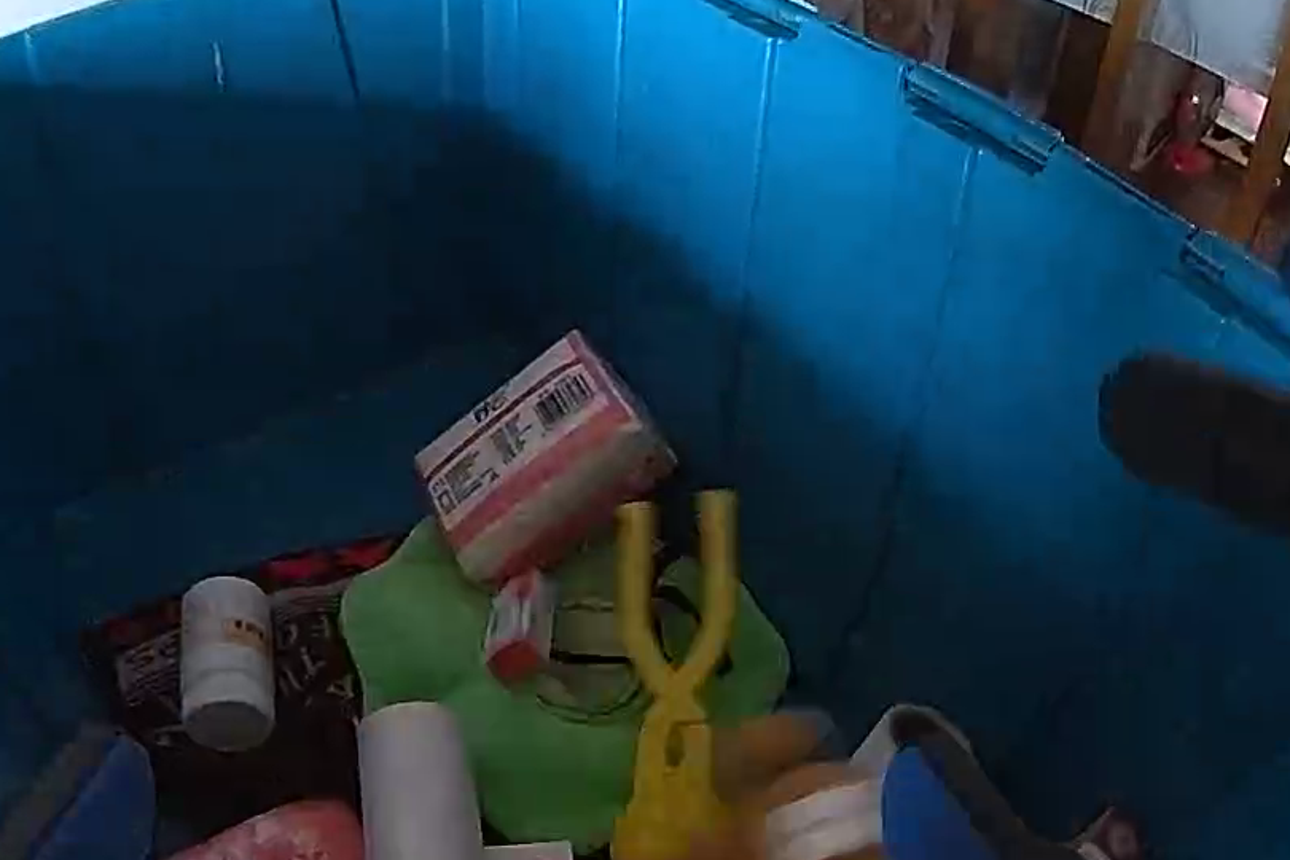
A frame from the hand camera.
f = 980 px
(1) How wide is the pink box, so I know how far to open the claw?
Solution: About 114 millimetres.
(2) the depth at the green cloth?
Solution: About 429 millimetres.
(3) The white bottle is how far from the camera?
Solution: About 443 millimetres.
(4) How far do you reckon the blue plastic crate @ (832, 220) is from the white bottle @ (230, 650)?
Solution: About 326 millimetres.
